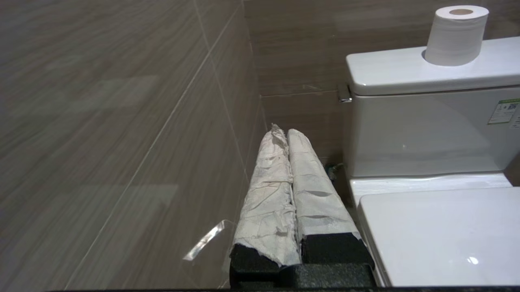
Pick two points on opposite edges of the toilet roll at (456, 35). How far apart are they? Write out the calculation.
Physical size ≈ 10.0 cm
Edges: (431, 29), (481, 41)
Size in pixels = √((481 − 431)² + (41 − 29)²) = 51 px
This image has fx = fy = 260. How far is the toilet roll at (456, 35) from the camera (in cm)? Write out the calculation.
Depth = focal length × physical size ÷ size in pixels = 260 × 10.0 ÷ 51 = 51.0 cm
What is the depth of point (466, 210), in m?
0.61
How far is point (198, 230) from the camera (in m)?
0.39
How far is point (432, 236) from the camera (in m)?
0.58
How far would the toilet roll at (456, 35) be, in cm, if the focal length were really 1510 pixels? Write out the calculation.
Depth = focal length × physical size ÷ size in pixels = 1510 × 10.0 ÷ 51 = 296.1 cm
